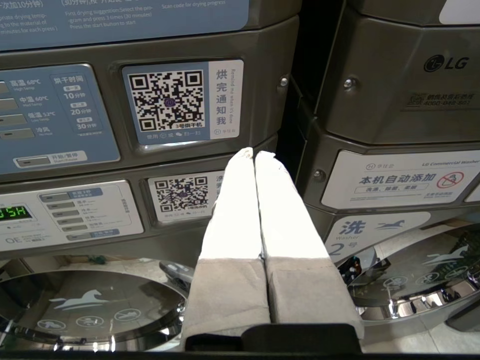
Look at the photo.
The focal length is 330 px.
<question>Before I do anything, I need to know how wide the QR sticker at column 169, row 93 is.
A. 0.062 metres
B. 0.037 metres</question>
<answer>A.</answer>
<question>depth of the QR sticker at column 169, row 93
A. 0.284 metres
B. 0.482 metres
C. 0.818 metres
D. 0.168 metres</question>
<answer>A.</answer>
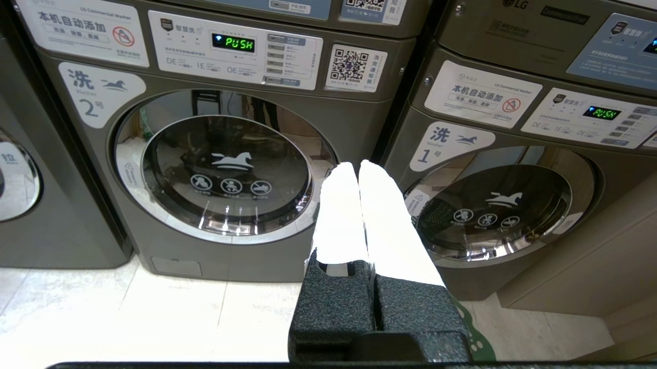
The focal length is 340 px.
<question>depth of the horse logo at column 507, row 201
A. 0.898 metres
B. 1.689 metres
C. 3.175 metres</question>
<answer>A.</answer>
